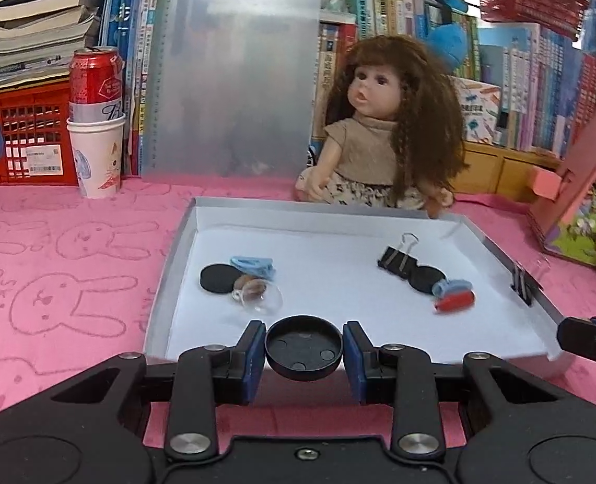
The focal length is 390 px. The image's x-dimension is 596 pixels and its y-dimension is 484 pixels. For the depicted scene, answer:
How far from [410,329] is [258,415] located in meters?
0.14

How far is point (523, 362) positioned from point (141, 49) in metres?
0.53

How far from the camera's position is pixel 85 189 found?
1.412ft

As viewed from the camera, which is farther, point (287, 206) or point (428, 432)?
point (287, 206)

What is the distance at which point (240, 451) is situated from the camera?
5.9cm

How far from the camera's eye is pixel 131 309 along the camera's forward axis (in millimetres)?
267

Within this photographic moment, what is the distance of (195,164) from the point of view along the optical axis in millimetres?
496

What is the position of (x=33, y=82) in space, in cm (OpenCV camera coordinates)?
(-34.3, -20.3, 38.8)

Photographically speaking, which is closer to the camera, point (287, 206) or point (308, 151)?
point (287, 206)

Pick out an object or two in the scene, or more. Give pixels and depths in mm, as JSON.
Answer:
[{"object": "white tray", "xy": [184, 273], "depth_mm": 311}, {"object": "clipboard", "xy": [236, 80], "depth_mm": 481}, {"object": "pink tablecloth", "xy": [22, 273], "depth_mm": 280}]

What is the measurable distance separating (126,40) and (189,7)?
0.09 m

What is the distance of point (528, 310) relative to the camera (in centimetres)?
29.6

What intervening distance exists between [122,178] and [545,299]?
520 mm

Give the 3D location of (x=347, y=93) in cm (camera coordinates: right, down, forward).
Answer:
(5.8, -17.8, 44.2)

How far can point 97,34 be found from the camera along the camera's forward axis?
1.353 feet

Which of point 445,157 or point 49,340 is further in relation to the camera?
point 445,157

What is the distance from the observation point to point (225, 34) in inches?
17.98

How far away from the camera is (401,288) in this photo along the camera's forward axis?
12.95 inches
